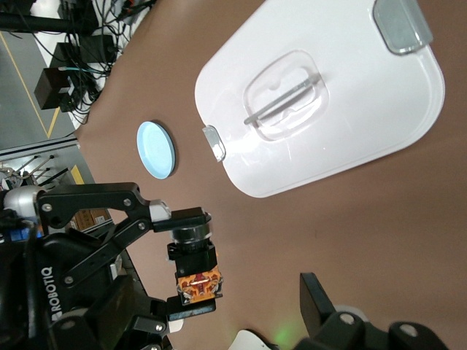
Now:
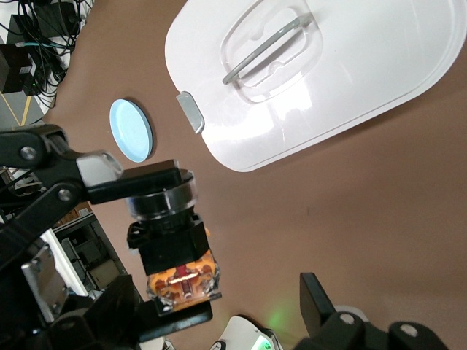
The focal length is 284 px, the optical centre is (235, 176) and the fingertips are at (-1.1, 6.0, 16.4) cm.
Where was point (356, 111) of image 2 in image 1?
[355, 155]
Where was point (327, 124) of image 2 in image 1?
[331, 163]
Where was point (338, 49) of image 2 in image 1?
[341, 104]
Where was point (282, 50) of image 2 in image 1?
[295, 100]
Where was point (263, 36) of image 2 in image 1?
[280, 87]
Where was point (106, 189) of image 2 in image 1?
[164, 224]
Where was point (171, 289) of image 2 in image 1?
[191, 288]
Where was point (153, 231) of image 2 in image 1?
[184, 250]
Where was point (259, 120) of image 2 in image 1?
[273, 155]
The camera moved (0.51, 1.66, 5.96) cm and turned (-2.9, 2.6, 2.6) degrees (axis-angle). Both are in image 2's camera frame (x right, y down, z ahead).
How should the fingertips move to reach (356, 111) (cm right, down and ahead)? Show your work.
Match in image 1: (355, 155)
Lens distortion: small
Without the rotation = (355, 155) rotated by (2.9, -2.6, -2.6) degrees = (339, 136)
Shift in y = 136 - 111 = 25 px
Pixels from centre = 136 - 176 = -40 px
Depth = (focal length × move down - pixels from centre × move ahead) / shift = (284 × 1.66 - (-40) × 5.96) / 25 = (471.44 - (-238.4)) / 25 = 709.84 / 25 = 28.4 cm
Right of the camera = (x - centre x) × depth / focal length = (356 - 235) × 28.4 / 284 = 12.1 cm
Down from the camera = (y - centre y) × depth / focal length = (111 - 176) × 28.4 / 284 = -6.5 cm
Offset = (right, down, depth) - fingertips = (12.1, -6.5, 28.4) - (-1.1, 6.0, 16.4) = (13.2, -12.5, 12.0) cm
Is that point where the fingertips would close? no
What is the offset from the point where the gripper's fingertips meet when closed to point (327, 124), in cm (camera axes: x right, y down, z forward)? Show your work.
Match in image 1: (331, 163)
Lens distortion: small
Without the rotation = (331, 163) rotated by (2.9, -2.6, -2.6) degrees = (316, 145)
Shift in y = 145 - 124 = 21 px
Pixels from centre = 145 - 176 = -31 px
Depth = (focal length × move down - pixels from centre × move ahead) / shift = (284 × 1.66 - (-31) × 5.96) / 21 = (471.44 - (-184.76)) / 21 = 656.2 / 21 = 31.2 cm
Right of the camera = (x - centre x) × depth / focal length = (327 - 235) × 31.2 / 284 = 10.1 cm
Down from the camera = (y - centre y) × depth / focal length = (124 - 176) × 31.2 / 284 = -5.7 cm
Offset = (right, down, depth) - fingertips = (10.1, -5.7, 31.2) - (-1.1, 6.0, 16.4) = (11.2, -11.7, 14.8) cm
Is that point where the fingertips would close? no
